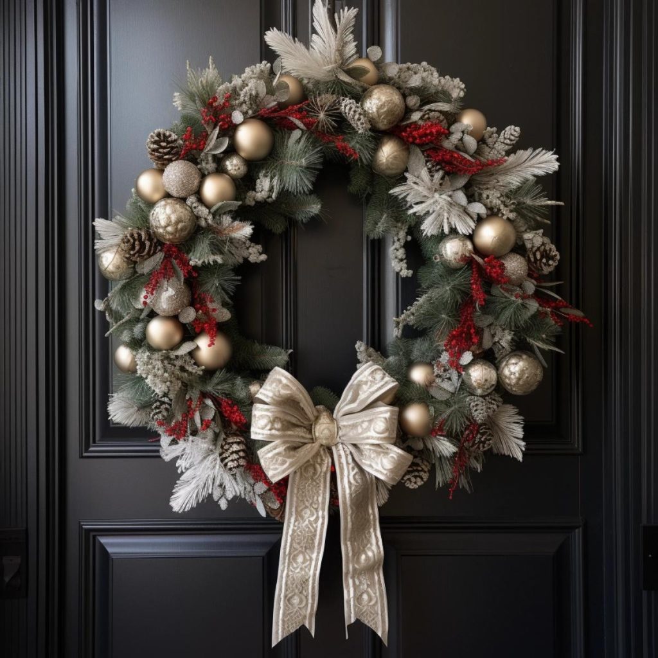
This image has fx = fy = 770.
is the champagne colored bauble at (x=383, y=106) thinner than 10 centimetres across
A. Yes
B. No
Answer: A
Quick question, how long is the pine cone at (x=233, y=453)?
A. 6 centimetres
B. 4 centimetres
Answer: A
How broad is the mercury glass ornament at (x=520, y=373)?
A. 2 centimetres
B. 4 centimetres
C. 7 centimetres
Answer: C
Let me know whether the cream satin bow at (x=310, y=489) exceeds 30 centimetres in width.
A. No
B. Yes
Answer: A
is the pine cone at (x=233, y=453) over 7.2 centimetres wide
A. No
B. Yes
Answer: A
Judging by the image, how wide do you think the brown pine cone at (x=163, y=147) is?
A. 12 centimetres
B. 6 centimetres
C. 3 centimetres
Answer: B
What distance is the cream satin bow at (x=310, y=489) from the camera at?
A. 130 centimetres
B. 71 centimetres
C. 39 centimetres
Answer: A
